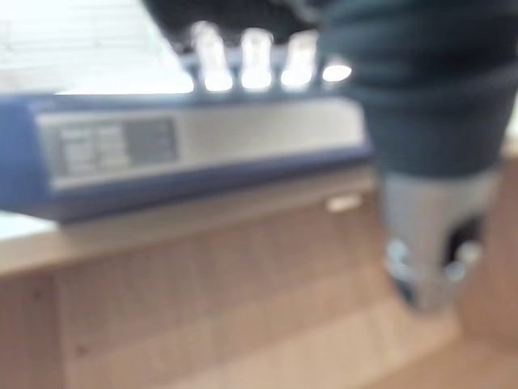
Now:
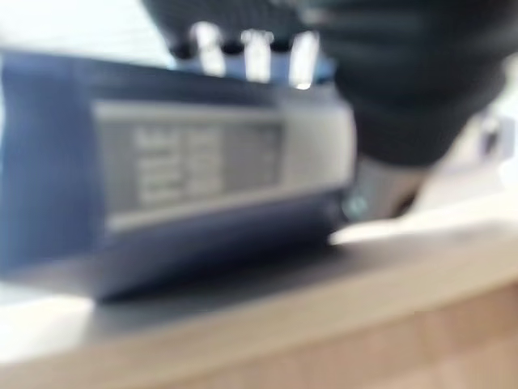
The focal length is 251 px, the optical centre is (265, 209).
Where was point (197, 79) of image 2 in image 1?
moved
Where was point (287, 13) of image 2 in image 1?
on the gripper
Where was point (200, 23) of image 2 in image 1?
on the gripper
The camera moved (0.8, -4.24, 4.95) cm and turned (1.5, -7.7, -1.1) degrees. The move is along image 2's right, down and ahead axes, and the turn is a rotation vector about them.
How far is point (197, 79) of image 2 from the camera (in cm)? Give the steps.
Same point in image 1: it moved, so can't triangulate
Estimated depth ~ 6.5 cm
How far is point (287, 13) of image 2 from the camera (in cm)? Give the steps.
Same point in image 1: it moves with the camera, so can't triangulate
Estimated depth ~ 6.4 cm
